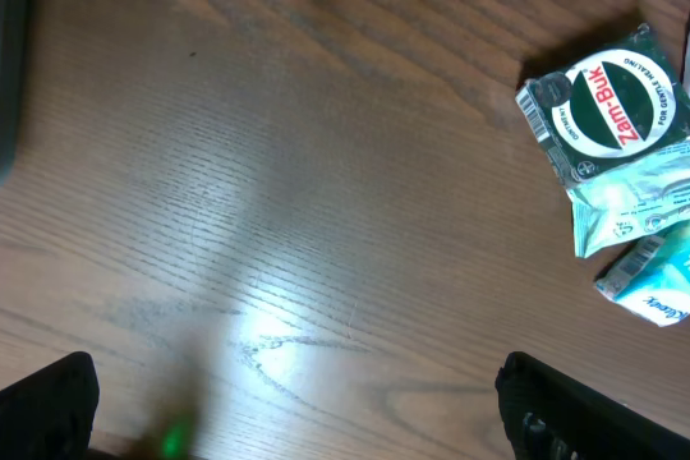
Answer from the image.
> how far ahead of the gripper tips is the teal packet at <649, 283> along its axis
approximately 14.7 cm
> If I wanted my jaws lined up with the teal packet at <649, 283>, how far would I slide sideways?
right by 22.5 cm
